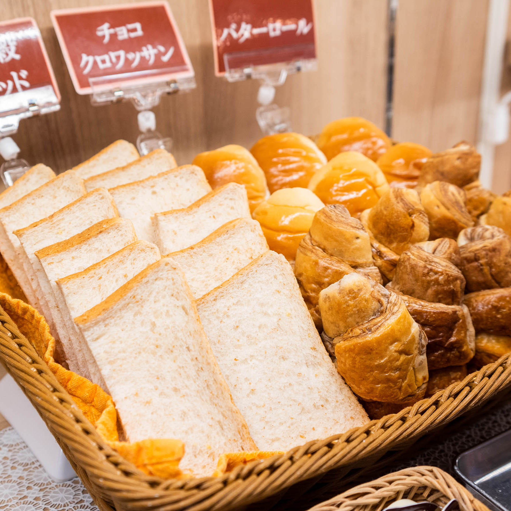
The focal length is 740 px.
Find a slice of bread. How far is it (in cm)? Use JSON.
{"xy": [163, 368], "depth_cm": 38.1}
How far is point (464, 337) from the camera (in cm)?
41.4
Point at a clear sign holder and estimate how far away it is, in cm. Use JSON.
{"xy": [141, 99], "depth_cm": 54.8}
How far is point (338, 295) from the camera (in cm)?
39.1
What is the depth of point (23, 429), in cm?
47.2
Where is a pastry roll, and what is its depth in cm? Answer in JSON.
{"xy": [374, 341], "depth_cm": 37.9}
